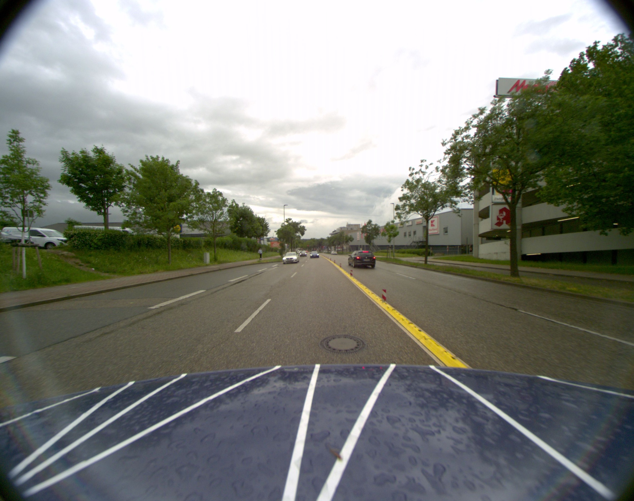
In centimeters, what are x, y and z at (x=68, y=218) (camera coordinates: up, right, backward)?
(497, -3640, -3247)

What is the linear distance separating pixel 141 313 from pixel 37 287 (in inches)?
276

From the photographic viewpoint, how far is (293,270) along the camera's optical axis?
18667 millimetres

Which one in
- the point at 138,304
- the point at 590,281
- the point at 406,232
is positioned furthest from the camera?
the point at 406,232

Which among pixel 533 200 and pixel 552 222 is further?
pixel 533 200

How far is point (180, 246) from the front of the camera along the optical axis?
1013 inches

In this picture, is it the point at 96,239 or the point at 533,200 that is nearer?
the point at 96,239

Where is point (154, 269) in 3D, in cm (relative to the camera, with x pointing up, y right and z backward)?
(-120, -1200, -1636)

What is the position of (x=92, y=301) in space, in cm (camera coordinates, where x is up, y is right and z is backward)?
(-174, -808, -796)

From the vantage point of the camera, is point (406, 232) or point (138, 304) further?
point (406, 232)

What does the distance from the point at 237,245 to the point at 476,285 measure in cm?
3967

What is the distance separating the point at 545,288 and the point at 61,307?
17.0m

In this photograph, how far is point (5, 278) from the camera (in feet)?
30.8

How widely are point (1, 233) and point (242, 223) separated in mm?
43680

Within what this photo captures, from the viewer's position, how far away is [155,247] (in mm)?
21887

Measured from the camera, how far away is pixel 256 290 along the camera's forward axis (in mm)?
9724

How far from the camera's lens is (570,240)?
58.5 feet

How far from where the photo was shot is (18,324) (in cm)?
547

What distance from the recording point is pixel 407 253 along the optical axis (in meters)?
45.7

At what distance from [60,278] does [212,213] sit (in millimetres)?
15888

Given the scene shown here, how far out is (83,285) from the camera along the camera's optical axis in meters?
10.6

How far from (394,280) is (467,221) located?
4005cm

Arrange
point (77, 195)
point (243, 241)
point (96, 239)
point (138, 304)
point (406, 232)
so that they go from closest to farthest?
point (138, 304), point (96, 239), point (77, 195), point (243, 241), point (406, 232)
